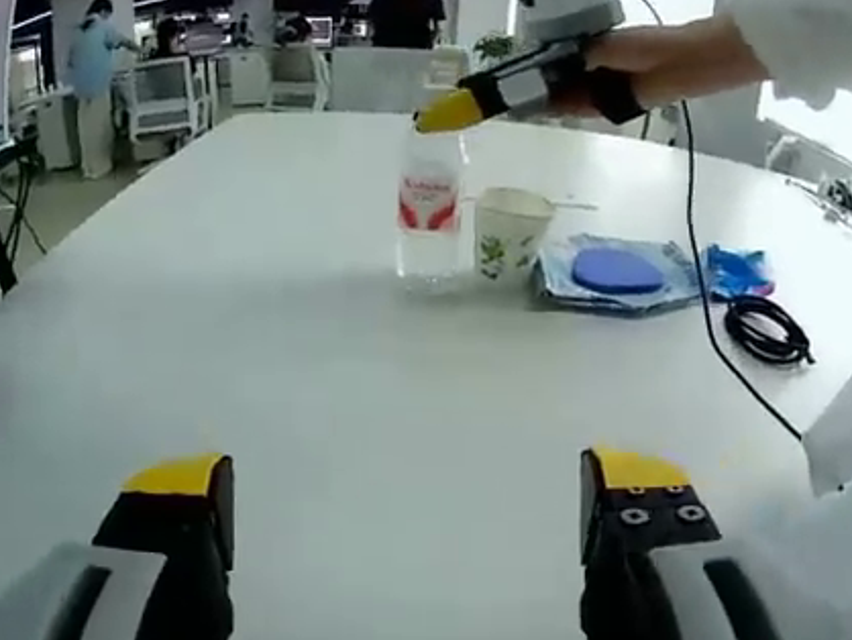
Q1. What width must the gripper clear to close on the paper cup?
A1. approximately 6.2 cm

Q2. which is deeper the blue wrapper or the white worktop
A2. the blue wrapper

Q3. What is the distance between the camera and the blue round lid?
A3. approximately 40.8 cm

